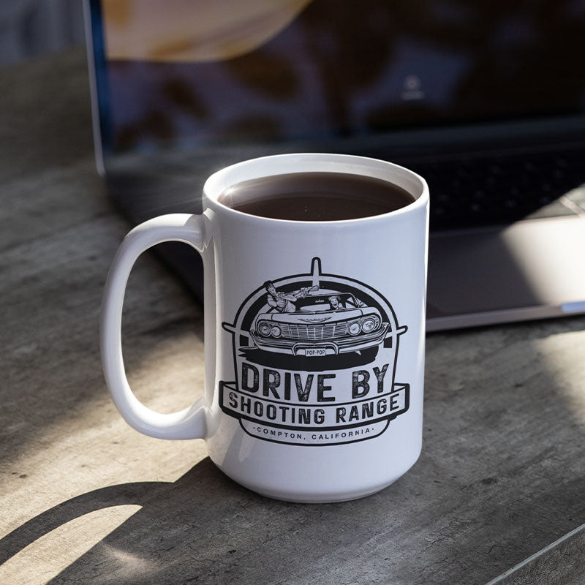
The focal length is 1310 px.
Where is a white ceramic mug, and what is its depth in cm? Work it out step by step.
Position in the image: (341, 352)
Edge pixels: (282, 156), (311, 502)
Apparent size = sqrt((311 - 282)^2 + (502 - 156)^2) = 347 px
Physical size: about 13.1 cm
Distance = focal length * physical size / apparent size = 1310 * 13.1 / 347 = 49.5 cm
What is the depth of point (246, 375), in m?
0.496
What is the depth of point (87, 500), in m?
0.518
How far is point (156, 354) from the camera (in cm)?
62.7
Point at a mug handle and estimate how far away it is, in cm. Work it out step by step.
Position in the image: (113, 332)
Edge pixels: (144, 222), (148, 435)
Apparent size = sqrt((148 - 144)^2 + (435 - 222)^2) = 213 px
Physical size: about 8.2 cm
Distance = focal length * physical size / apparent size = 1310 * 8.2 / 213 = 50.4 cm
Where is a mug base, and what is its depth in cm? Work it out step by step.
Position in the image: (322, 496)
Edge pixels: (245, 486), (397, 477)
Apparent size = sqrt((397 - 245)^2 + (486 - 477)^2) = 152 px
Physical size: about 5.9 cm
Distance = focal length * physical size / apparent size = 1310 * 5.9 / 152 = 50.8 cm
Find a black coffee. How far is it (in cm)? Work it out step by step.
Position in the image: (316, 196)
Edge pixels: (219, 196), (412, 197)
Apparent size = sqrt((412 - 219)^2 + (197 - 196)^2) = 193 px
Physical size: about 7.6 cm
Distance = focal length * physical size / apparent size = 1310 * 7.6 / 193 = 51.6 cm
